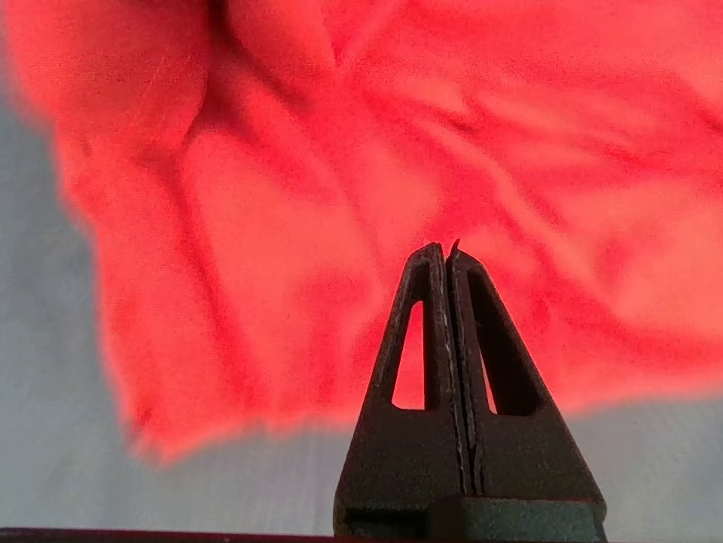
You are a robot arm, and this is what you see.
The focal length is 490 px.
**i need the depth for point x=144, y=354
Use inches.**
That's 7.1 in.

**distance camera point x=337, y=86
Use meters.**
0.186 m from the camera.

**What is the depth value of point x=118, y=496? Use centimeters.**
It's roughly 21.2 cm from the lens.

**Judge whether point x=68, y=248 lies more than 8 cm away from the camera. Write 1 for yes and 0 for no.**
1

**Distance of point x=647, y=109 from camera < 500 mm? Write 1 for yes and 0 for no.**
1

